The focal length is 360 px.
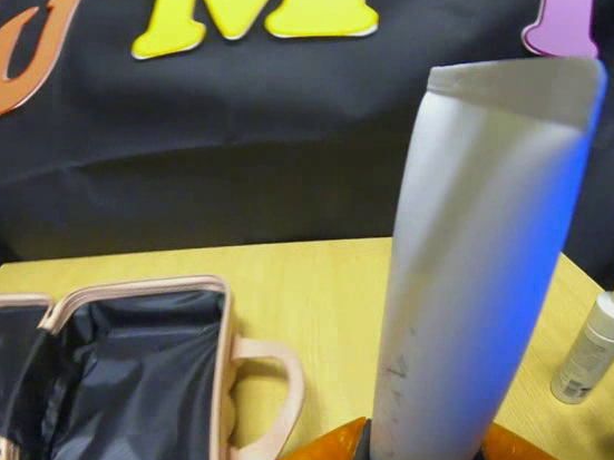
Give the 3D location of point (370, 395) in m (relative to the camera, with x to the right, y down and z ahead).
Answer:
(0.049, 0.171, 0.286)

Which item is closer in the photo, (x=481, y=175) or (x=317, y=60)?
(x=481, y=175)

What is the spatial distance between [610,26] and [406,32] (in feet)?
1.221

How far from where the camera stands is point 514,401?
24.6 centimetres

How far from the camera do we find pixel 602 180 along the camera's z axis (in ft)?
1.525

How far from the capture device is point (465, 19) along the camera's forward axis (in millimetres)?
375

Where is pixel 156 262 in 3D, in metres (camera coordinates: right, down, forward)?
(-0.242, 0.048, 0.521)

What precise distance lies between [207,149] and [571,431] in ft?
1.842

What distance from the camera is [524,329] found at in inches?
2.29

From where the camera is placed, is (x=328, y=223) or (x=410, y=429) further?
(x=328, y=223)

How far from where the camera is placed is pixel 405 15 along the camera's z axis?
381 mm

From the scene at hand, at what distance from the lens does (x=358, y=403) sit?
281 millimetres

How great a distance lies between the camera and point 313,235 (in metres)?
0.544

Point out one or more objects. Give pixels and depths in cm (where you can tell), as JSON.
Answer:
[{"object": "pump bottle", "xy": [604, 332], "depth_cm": 18.4}, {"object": "wooden table", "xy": [314, 300], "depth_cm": 42.4}, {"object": "small pink suitcase", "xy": [91, 387]}, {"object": "white tube", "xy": [484, 287], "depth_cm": 5.6}]

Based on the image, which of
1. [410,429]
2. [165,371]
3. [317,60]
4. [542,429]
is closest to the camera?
[410,429]

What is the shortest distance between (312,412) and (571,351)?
243 millimetres

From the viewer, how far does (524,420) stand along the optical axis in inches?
8.78

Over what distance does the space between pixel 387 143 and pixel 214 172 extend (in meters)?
0.244
